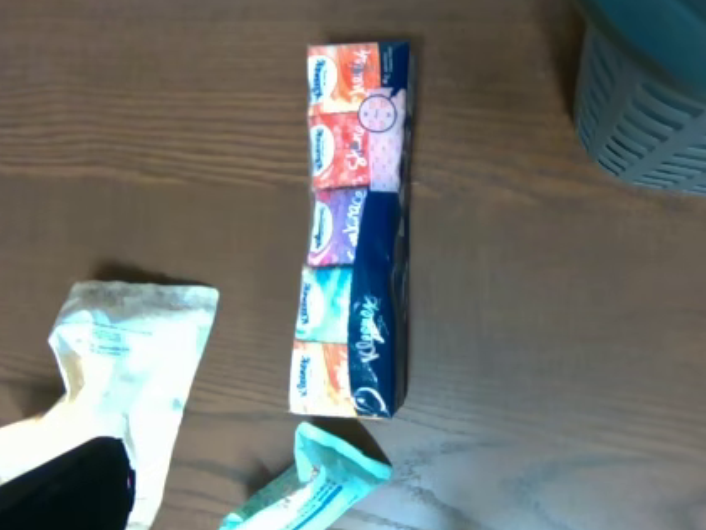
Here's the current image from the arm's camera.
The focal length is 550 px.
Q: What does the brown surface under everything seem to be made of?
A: Wood, or something wood-grained
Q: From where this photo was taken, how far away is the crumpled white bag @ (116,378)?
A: 17.2 inches
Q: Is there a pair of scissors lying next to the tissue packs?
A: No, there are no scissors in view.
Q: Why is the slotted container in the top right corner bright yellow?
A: It's teal, not yellow.
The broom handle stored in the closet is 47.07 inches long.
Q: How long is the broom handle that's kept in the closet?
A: The broom handle is 47.07 inches long.
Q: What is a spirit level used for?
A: It is used to check whether a surface is perfectly horizontal or vertical.
